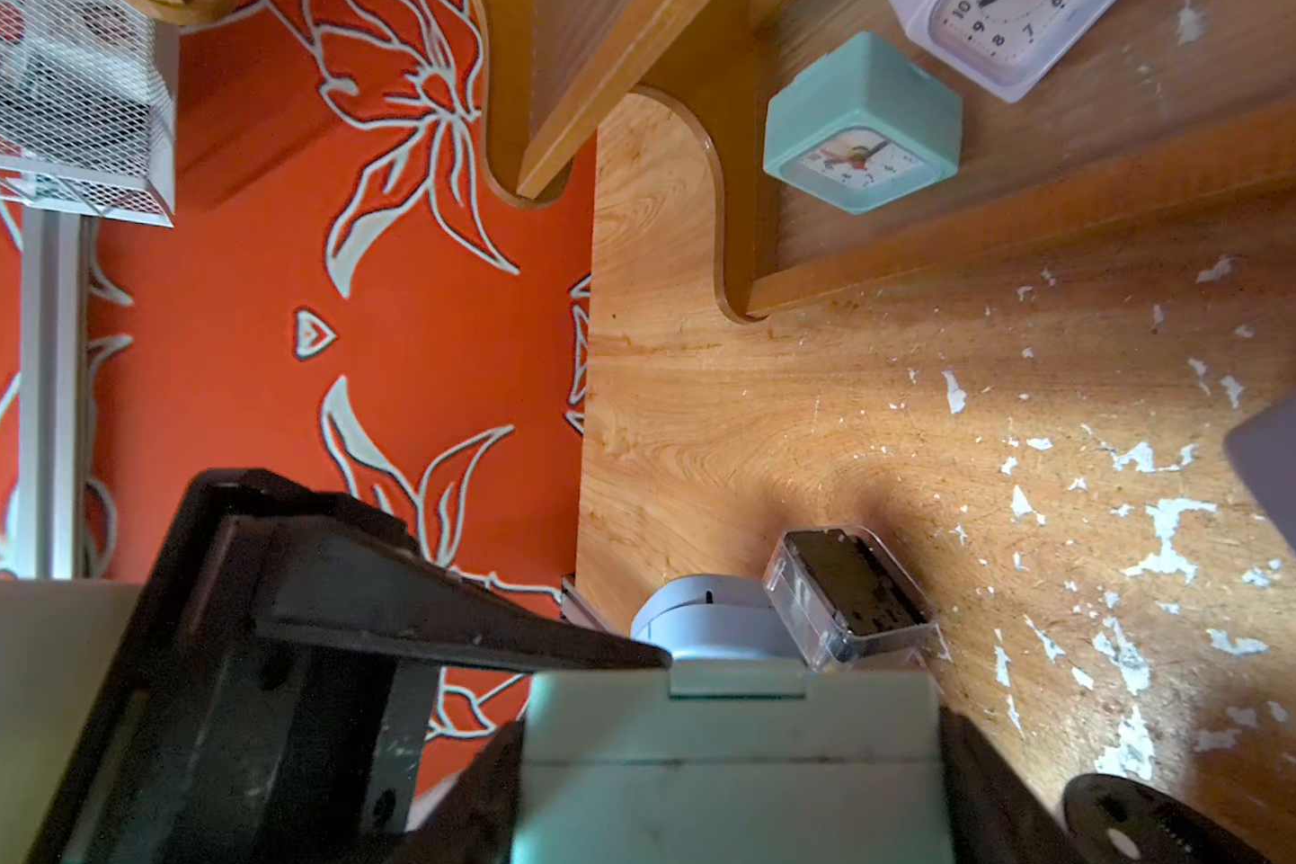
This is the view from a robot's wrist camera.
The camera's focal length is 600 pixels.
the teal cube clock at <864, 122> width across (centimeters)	6.9
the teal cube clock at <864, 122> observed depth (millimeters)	221
